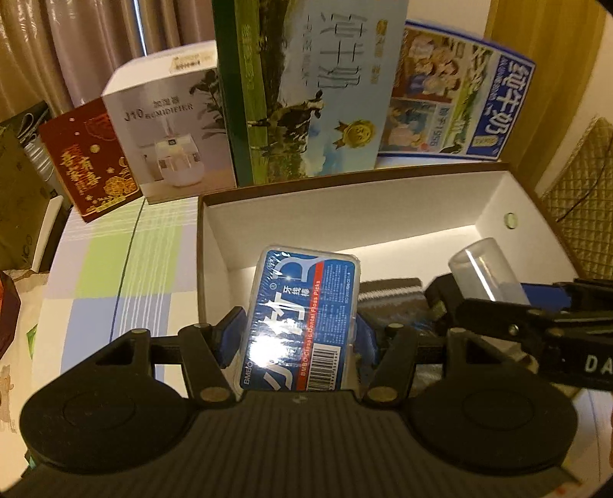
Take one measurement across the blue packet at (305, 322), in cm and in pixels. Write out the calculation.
Physical span ≈ 5.1 cm
Edge pixels: (249, 316), (354, 328)
Apparent span = √((354 - 249)² + (328 - 316)²) = 106 px
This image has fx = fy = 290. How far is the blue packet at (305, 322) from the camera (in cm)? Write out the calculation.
Distance from the camera = focal length · physical span / apparent span = 290 · 5.1 / 106 = 14.0 cm
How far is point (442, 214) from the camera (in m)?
0.309
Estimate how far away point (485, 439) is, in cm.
3.8
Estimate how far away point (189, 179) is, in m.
0.349
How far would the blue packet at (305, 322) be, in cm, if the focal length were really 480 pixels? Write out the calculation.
Distance from the camera = focal length · physical span / apparent span = 480 · 5.1 / 106 = 23.1 cm
